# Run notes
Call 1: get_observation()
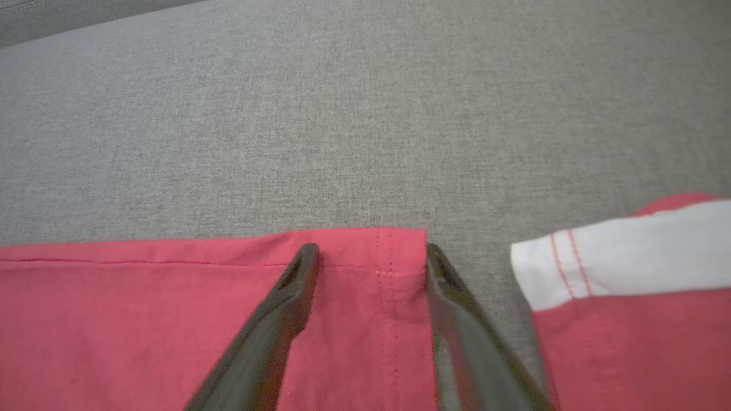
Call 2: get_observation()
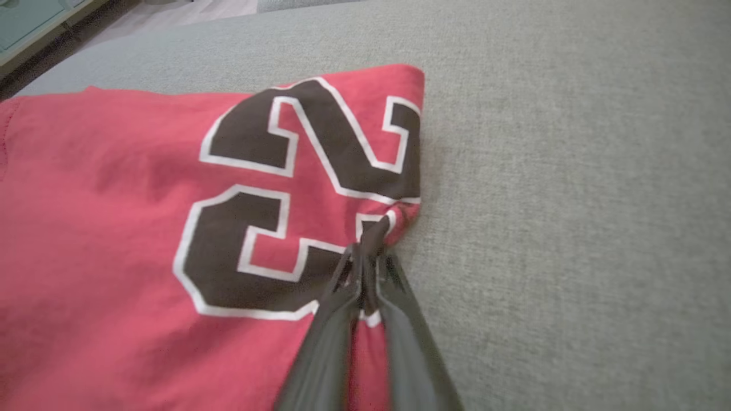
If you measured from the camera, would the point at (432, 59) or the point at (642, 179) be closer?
Looking at the point at (432, 59) and the point at (642, 179), what sits nearer the lens is the point at (642, 179).

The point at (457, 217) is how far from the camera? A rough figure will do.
From the lens, the point at (457, 217) is about 12 centimeters away.

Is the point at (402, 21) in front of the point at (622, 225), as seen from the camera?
Nope

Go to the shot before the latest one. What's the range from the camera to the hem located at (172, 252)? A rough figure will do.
The hem located at (172, 252) is at a depth of 12 centimeters.

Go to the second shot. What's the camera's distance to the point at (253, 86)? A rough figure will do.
From where the picture was taken, the point at (253, 86) is about 20 centimeters away.

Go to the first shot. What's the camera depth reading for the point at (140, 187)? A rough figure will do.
The camera sees the point at (140, 187) at a depth of 13 centimeters.

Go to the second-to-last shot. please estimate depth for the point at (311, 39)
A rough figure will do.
The depth at the point at (311, 39) is 16 centimeters.

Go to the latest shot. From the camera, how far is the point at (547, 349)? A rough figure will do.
The camera is separated from the point at (547, 349) by 10 centimeters.

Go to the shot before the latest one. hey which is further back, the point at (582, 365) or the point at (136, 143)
Of the pair the point at (582, 365) and the point at (136, 143), the one farther out is the point at (136, 143).

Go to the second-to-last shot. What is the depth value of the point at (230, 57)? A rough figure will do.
The camera is separated from the point at (230, 57) by 16 centimeters.

